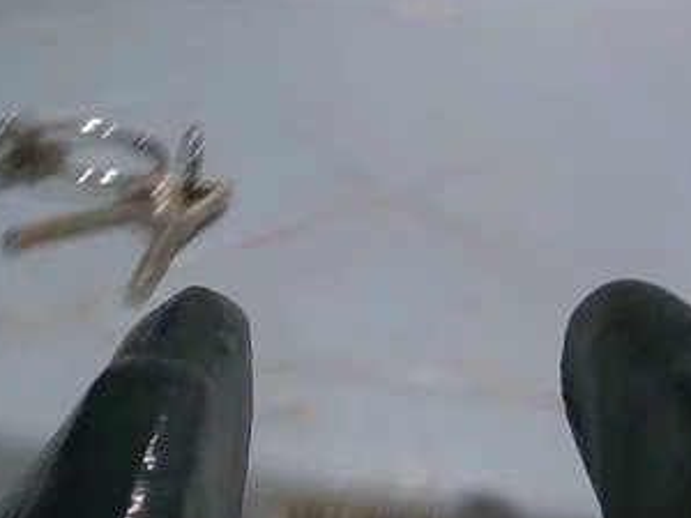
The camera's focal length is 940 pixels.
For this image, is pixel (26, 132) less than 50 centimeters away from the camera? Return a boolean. True
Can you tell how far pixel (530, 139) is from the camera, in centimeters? About 35.0 centimeters.
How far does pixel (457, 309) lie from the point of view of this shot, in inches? About 9.4 inches.
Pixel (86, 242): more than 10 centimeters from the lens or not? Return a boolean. True
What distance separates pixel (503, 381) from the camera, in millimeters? About 212 millimeters.
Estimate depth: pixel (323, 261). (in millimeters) About 253 millimeters.
